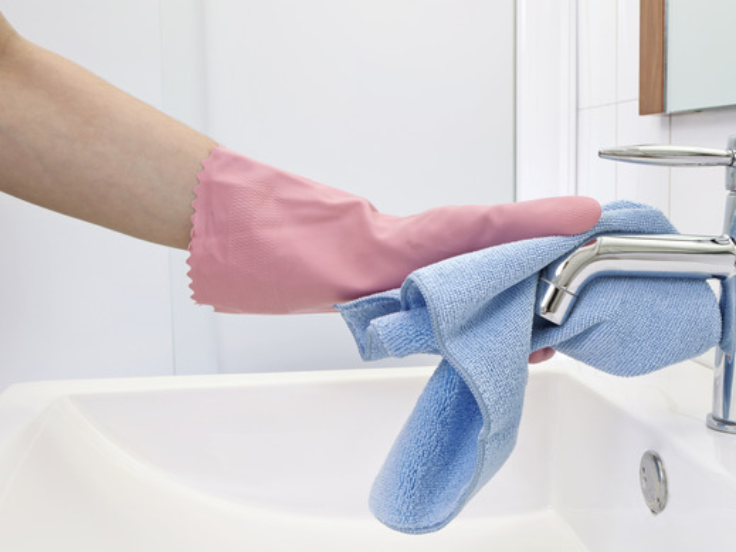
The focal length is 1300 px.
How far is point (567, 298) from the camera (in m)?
0.675
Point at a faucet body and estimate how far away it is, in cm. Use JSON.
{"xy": [725, 261], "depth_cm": 71.2}
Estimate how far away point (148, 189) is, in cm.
75.1
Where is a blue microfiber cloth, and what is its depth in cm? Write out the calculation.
Position in the image: (499, 352)
Opposite edges: (369, 500), (672, 230)
Size in pixels = sqrt((672 - 369)**2 + (500 - 230)**2) = 406 px
True size ~ 20.1 cm
Depth = focal length * true size / size in pixels = 1300 * 20.1 / 406 = 64.4 cm
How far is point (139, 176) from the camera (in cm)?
75.2
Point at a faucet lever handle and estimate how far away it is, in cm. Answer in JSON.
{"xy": [672, 155], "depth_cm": 71.0}
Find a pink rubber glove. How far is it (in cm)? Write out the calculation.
Position in the image: (333, 237)
Opposite edges: (189, 246), (597, 220)
Size in pixels = sqrt((597 - 189)**2 + (246 - 220)**2) = 409 px
True size ~ 23.0 cm
Depth = focal length * true size / size in pixels = 1300 * 23.0 / 409 = 73.1 cm
